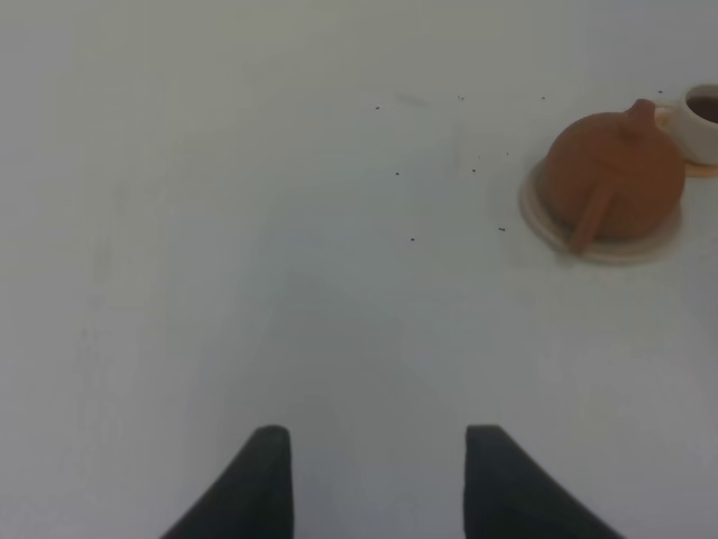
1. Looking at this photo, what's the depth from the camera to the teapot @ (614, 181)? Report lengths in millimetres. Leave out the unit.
424
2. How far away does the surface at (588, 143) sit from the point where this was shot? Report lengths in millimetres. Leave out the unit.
432
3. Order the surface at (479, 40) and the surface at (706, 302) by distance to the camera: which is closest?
surface at (706, 302)
